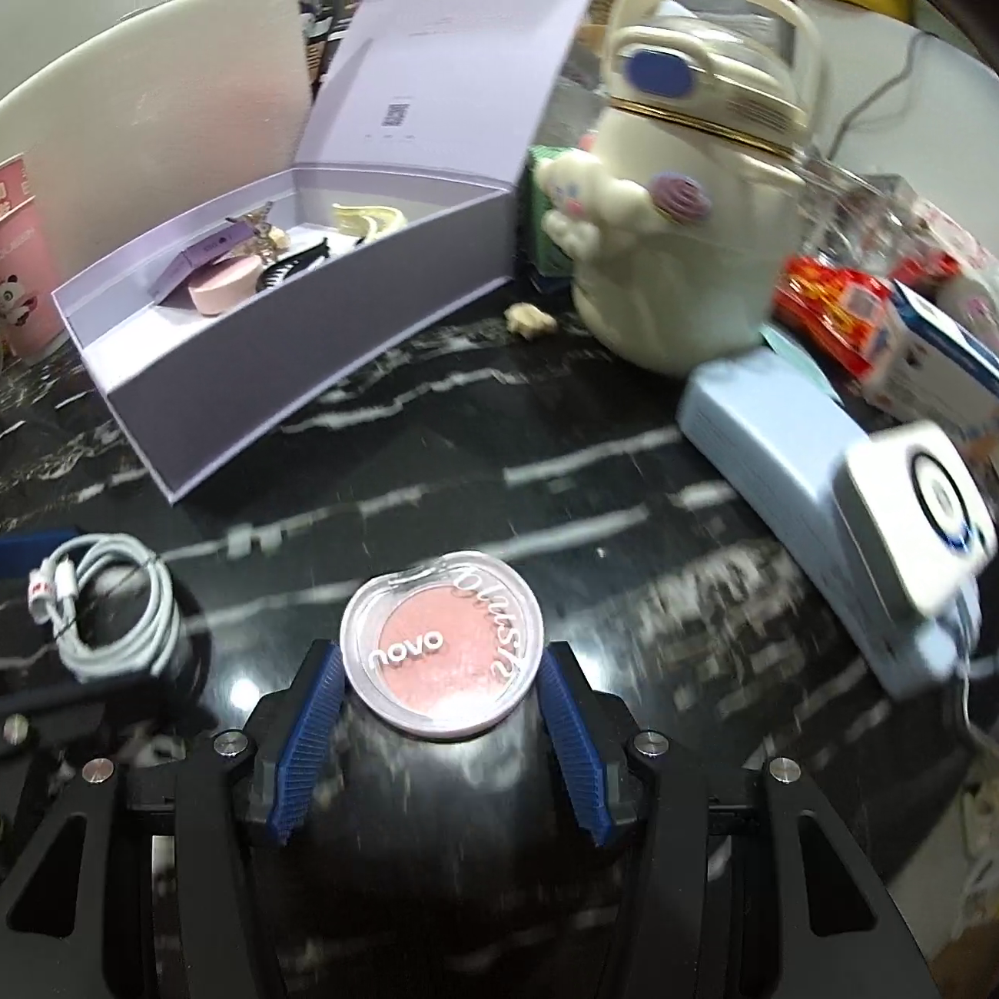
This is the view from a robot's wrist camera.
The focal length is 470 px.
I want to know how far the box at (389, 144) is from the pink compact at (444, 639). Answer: about 31.2 cm
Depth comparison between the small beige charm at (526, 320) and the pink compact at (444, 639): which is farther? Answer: the small beige charm
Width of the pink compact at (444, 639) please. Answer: about 5.5 cm
